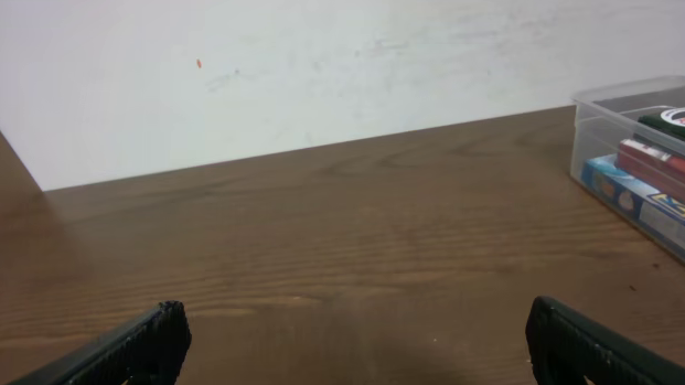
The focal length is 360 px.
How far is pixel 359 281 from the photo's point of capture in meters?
0.342

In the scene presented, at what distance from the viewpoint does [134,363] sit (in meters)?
0.074

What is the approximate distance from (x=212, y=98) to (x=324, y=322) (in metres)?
0.420

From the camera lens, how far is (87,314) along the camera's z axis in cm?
36.6

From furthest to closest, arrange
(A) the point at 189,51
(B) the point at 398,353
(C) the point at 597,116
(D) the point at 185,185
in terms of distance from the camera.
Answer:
(D) the point at 185,185, (A) the point at 189,51, (C) the point at 597,116, (B) the point at 398,353

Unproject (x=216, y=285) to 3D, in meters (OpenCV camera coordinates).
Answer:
(-0.130, 0.096, 0.372)

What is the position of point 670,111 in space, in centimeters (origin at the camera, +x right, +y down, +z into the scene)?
(30.9, -7.6, 32.9)

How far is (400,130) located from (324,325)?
1.300ft

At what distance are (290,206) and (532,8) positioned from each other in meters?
0.455

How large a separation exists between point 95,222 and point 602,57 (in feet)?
2.699

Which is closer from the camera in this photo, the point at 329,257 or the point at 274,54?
the point at 329,257

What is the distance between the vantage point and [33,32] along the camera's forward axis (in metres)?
0.517

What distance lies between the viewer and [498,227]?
14.73 inches

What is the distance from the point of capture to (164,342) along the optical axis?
8.6cm

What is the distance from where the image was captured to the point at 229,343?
0.307m

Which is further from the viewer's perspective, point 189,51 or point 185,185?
point 185,185

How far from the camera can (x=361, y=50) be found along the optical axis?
54.0 centimetres

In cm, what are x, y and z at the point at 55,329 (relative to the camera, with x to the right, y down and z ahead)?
(-28.4, 13.5, 35.7)

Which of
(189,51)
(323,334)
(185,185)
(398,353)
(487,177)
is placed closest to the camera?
(398,353)

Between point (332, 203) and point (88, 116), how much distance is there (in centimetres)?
44.0

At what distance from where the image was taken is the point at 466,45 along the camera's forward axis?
54.1 cm

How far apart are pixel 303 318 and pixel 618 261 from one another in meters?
0.282

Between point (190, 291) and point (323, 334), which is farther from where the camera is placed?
point (190, 291)
